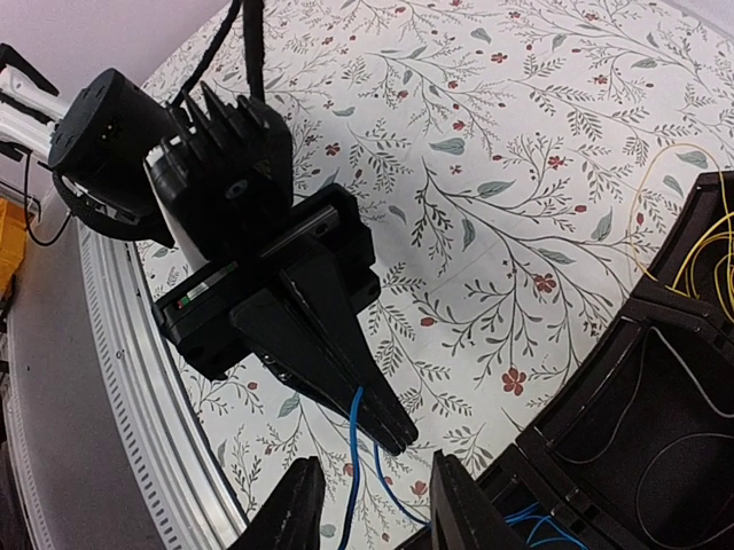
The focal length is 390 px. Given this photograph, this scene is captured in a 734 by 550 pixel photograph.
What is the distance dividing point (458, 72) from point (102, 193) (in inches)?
13.57

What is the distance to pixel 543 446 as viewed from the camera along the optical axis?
196 millimetres

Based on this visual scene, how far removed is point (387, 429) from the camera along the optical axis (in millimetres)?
134

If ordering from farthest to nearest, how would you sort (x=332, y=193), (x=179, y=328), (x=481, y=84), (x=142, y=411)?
1. (x=142, y=411)
2. (x=481, y=84)
3. (x=332, y=193)
4. (x=179, y=328)

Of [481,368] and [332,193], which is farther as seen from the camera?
[481,368]

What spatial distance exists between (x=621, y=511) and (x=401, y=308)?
0.228 m

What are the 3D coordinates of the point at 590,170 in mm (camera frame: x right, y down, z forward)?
(183, -85, 280)

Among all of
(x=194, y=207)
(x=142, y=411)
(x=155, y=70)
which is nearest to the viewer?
(x=194, y=207)

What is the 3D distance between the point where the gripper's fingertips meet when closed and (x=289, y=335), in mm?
61

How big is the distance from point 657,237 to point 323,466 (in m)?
0.320

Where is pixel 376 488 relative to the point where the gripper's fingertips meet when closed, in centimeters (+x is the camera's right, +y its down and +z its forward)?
(0.5, 11.2, 17.4)

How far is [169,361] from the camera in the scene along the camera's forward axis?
384 millimetres

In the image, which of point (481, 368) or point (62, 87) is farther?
point (62, 87)

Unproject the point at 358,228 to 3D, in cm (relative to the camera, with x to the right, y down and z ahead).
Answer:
(-0.5, -2.0, 18.0)

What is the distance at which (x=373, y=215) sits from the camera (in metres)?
0.344

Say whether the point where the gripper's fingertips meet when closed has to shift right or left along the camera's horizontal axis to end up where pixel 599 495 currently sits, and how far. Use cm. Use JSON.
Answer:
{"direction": "right", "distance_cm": 14.2}

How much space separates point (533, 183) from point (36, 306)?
0.846 metres

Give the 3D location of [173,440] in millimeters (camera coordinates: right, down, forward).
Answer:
(-204, 176, 350)

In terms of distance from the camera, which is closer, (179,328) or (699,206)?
(179,328)

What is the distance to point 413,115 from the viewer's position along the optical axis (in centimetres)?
36.3

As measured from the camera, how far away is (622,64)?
0.966 ft

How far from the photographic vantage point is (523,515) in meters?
0.206

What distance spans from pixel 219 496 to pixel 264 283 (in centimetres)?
28.4

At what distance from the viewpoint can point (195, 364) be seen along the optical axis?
15.1 cm

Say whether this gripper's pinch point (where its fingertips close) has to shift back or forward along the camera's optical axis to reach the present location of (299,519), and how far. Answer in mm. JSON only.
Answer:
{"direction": "back", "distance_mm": 21}

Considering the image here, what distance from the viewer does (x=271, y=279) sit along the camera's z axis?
0.147 meters

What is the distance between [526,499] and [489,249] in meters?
0.184
